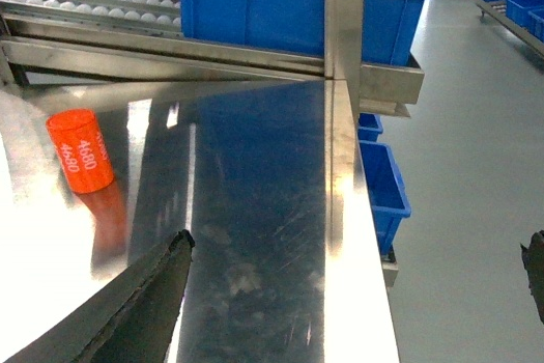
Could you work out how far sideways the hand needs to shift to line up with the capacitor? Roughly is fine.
263 mm left
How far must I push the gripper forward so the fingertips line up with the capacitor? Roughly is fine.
~293 mm
